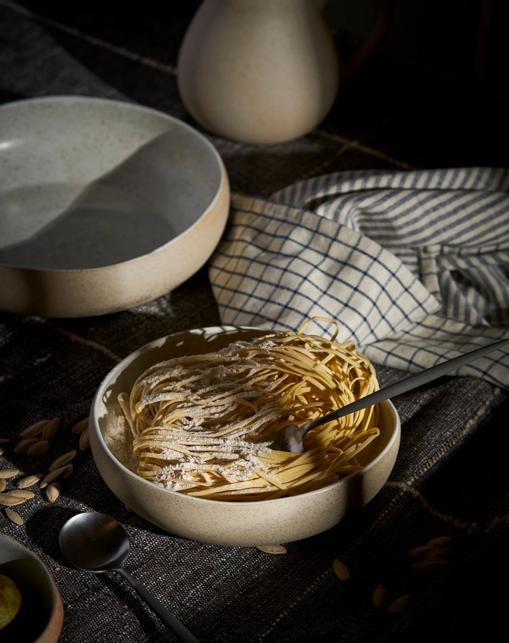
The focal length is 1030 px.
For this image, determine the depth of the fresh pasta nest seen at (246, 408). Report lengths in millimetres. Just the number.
653
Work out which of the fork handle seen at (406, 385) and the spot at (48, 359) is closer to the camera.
fork handle seen at (406, 385)
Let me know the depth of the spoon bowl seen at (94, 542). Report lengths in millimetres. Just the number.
634
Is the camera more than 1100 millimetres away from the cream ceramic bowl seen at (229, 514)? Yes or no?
No
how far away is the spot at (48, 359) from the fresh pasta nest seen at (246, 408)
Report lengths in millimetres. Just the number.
206
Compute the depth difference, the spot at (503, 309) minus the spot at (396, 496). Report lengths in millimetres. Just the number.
135
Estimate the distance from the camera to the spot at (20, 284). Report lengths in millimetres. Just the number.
742
